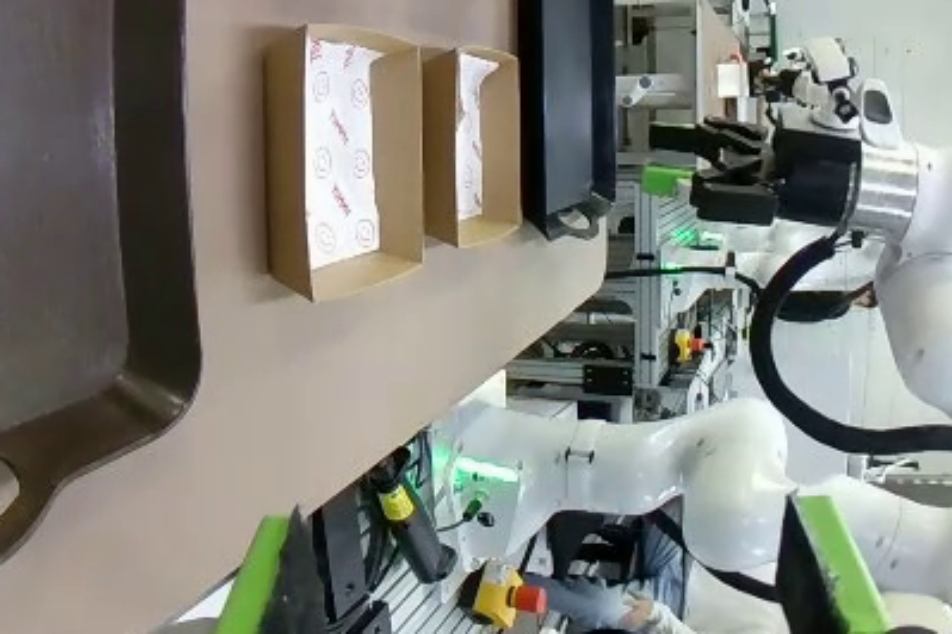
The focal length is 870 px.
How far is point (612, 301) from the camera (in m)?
2.629
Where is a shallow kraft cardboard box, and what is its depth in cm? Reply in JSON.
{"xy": [394, 72], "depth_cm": 54.1}
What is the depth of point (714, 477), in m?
0.938
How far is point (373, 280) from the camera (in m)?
0.514
